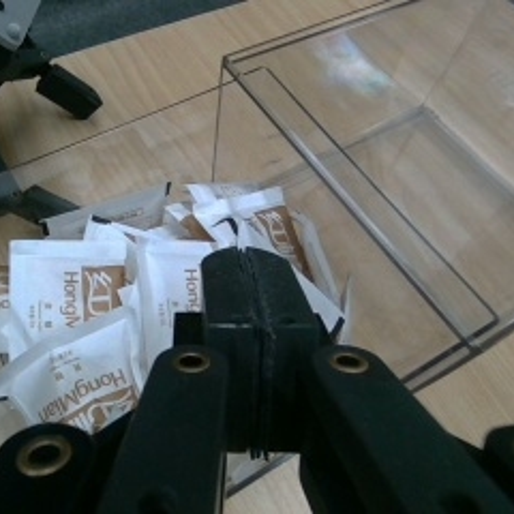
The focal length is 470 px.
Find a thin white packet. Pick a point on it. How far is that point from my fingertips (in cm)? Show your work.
Where the fingertips would meet: at (237, 283), depth: about 11.2 cm
Thin white packet: at (67, 273), depth: about 20.0 cm
Ahead = object depth - fingertip depth = 20.0 - 11.2 = 8.8 cm
Right of the fingertips: about -6.6 cm
Down from the fingertips: about 0.1 cm
Distance = sqrt(ahead^2 + right^2 + down^2) = sqrt(8.8^2 + (-6.6)^2 + 0.1^2) = 11.0 cm
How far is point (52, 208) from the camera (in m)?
0.239
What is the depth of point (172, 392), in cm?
6.6
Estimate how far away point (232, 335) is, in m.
0.082
